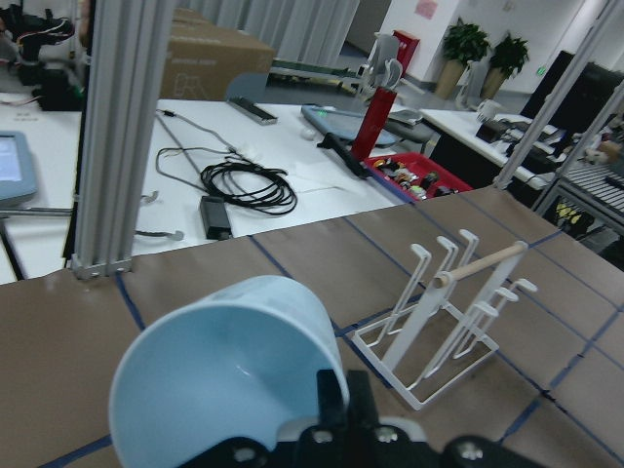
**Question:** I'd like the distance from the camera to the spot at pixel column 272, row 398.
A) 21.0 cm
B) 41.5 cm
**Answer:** A)

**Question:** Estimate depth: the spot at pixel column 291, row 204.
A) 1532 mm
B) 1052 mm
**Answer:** B)

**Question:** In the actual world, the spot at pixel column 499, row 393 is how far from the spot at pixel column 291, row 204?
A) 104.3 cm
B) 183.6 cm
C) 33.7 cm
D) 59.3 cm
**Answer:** D)

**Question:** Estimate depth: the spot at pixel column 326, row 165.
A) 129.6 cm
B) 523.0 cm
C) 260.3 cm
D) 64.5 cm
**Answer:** A)

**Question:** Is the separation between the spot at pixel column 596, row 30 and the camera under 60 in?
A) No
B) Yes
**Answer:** B)

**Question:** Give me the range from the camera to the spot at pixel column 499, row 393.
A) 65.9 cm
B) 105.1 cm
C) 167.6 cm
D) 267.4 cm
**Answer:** A)

